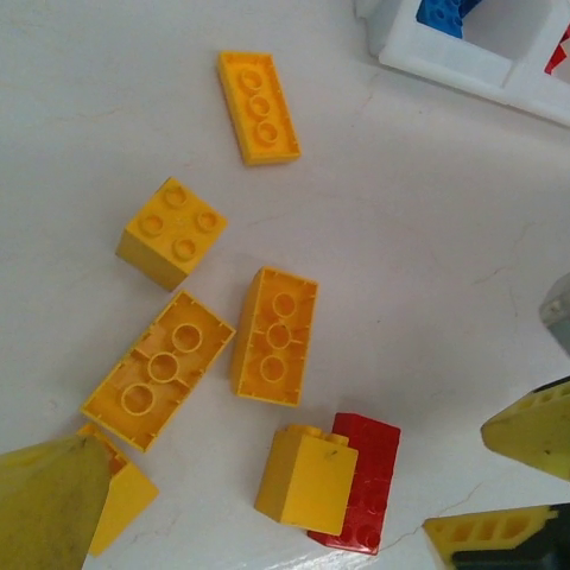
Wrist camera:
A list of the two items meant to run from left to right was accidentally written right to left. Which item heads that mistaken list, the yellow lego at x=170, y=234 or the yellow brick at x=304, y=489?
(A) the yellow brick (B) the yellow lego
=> A
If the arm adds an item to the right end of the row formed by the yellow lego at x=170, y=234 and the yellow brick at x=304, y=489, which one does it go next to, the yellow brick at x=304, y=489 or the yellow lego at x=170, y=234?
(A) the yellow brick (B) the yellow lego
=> A
